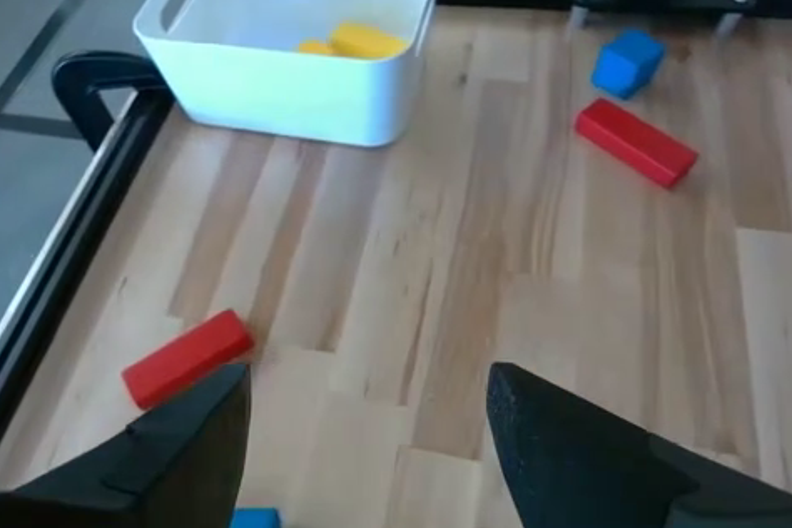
Operator: To guard the blue block located at x=632, y=55 against a sideways collision with the yellow block located at x=361, y=40, on which side of the blue block located at x=632, y=55 should a bumper go, right or left? Return JSON.
Robot: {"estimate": "left"}
Operator: If some code reports x(the yellow block located at x=361, y=40) > x(the blue block located at x=632, y=55) for this photo, which way across the image, right or left, does its x-axis run? Return JSON.
Robot: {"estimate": "left"}
